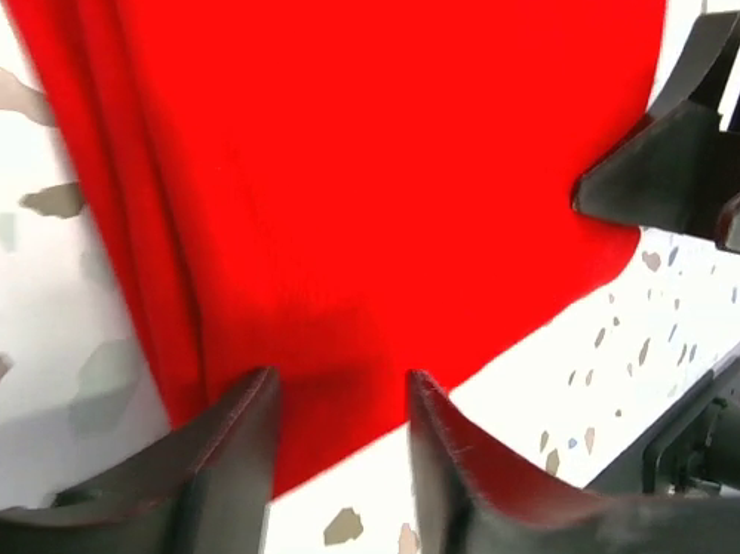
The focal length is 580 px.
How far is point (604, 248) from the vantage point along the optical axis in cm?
26.2

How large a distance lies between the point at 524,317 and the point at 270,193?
0.418 feet

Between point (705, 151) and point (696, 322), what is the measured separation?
20.8cm

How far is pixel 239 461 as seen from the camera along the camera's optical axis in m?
0.098

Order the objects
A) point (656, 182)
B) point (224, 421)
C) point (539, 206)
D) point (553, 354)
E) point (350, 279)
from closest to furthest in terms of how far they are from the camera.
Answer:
point (224, 421)
point (350, 279)
point (539, 206)
point (656, 182)
point (553, 354)

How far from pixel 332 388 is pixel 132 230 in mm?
76

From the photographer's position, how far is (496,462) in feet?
0.278

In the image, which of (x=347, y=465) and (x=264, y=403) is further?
(x=347, y=465)

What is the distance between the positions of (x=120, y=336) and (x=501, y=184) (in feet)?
0.456

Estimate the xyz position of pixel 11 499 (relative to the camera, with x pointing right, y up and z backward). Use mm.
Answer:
(-81, -50, -129)

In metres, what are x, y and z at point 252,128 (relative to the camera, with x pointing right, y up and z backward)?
(-0.030, 0.038, -0.146)

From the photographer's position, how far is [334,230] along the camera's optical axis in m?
0.169

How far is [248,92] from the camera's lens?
0.472ft

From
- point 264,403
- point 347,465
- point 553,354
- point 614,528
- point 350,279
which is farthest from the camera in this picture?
point 553,354

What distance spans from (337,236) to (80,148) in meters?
0.071

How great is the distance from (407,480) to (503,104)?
0.478 feet

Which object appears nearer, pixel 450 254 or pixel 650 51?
pixel 450 254

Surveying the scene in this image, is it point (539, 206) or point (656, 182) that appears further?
point (656, 182)

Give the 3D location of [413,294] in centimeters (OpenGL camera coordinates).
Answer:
(1.4, -0.6, -19.3)

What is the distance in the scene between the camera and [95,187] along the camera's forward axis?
0.128 meters

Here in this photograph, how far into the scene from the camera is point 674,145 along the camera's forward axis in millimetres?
250

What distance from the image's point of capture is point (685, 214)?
0.881 feet

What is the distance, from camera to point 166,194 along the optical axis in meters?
0.135
